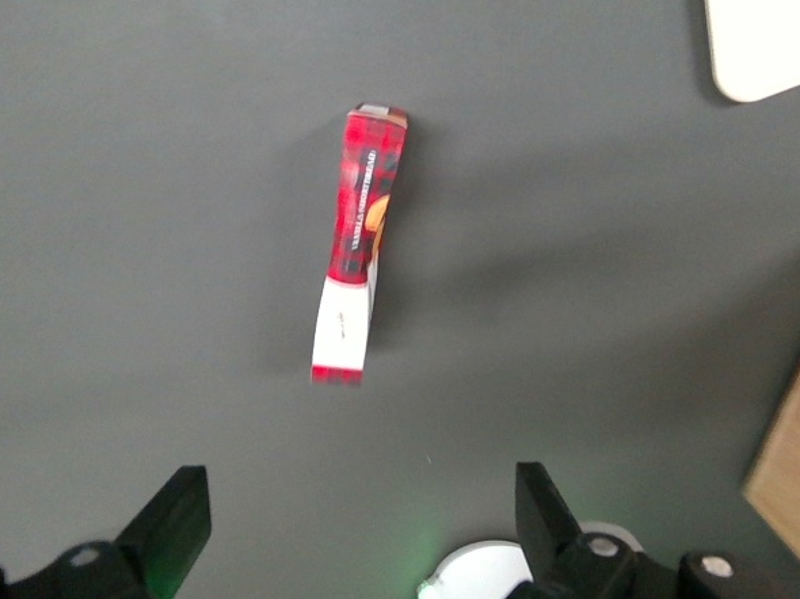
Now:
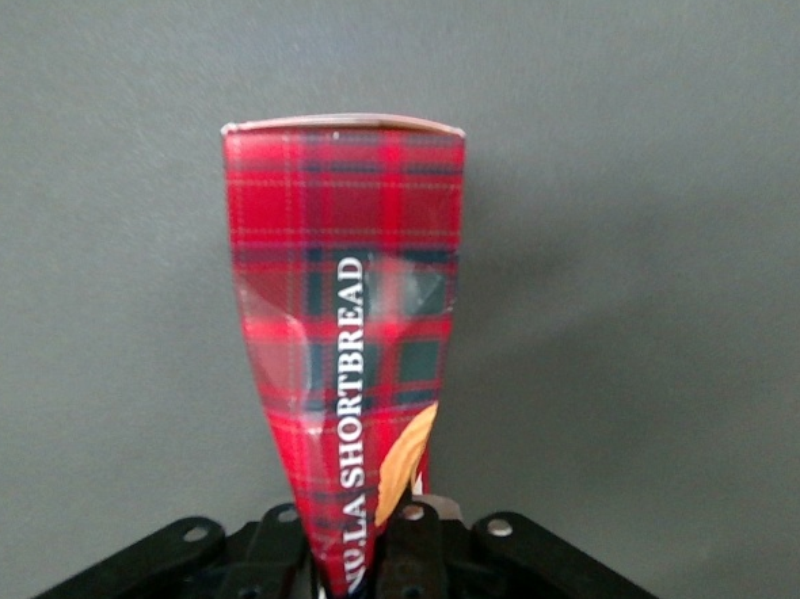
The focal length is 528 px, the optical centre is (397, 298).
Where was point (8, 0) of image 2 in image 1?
[240, 4]
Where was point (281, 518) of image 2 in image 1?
on the gripper
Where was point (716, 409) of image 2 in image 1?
[519, 241]
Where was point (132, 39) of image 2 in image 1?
[290, 30]
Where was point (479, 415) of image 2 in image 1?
[414, 226]
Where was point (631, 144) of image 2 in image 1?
[498, 114]
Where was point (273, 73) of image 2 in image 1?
[349, 56]
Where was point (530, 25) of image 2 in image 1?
[463, 54]
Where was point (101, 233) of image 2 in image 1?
[260, 114]
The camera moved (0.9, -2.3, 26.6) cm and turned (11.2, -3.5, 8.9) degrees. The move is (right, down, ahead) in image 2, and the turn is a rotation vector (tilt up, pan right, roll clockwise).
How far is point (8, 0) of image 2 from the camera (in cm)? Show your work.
Match in image 1: (240, 4)
Lens distortion: small
Without the rotation = (240, 4) rotated by (-11.2, 3.5, -8.9) degrees = (253, 153)
Disparity in x = 253 − 8 = 245 px
Pixels from centre = 253 − 397 = -144 px
Depth = (focal length × move right − pixels from centre × move ahead) / disparity = (528 × 0.9 − (-144) × 26.6) / 245 = (475.2 − (-3830.4)) / 245 = 4305.6 / 245 = 17.6 cm
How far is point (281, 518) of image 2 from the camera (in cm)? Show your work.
Match in image 1: it moves with the camera, so can't triangulate
Depth by eye ≈ 11.5 cm
